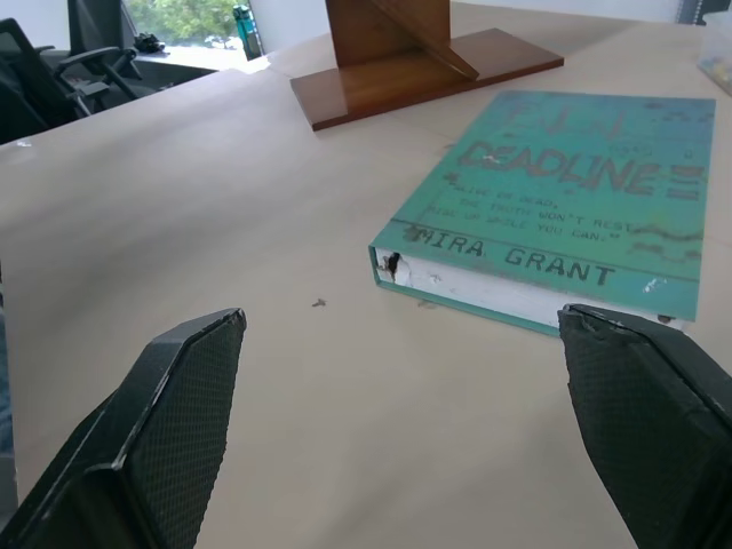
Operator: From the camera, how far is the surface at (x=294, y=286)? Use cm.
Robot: 29.8cm
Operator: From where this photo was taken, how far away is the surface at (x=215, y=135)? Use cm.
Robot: 52.0cm
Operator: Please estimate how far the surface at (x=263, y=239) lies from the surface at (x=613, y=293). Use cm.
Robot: 23.8cm
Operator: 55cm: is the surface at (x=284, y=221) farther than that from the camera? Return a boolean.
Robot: False
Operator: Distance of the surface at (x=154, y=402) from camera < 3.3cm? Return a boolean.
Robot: False
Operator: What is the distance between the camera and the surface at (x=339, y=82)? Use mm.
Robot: 561mm
